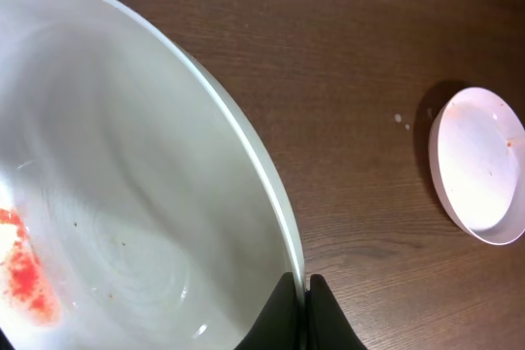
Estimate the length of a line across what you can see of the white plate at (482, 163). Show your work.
Actual span: about 18.4 cm
Edges: (463, 89), (502, 244)
Apparent span = sqrt((502 - 463)^2 + (244 - 89)^2) = 160 px
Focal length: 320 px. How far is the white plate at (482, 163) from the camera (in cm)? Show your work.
Depth = focal length * actual span / apparent span = 320 * 18.4 / 160 = 36.8 cm
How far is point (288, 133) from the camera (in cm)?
27.5
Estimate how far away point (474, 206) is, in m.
0.371
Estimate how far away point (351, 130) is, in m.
0.307
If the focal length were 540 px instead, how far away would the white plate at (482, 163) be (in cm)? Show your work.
Depth = focal length * actual span / apparent span = 540 * 18.4 / 160 = 62.1 cm
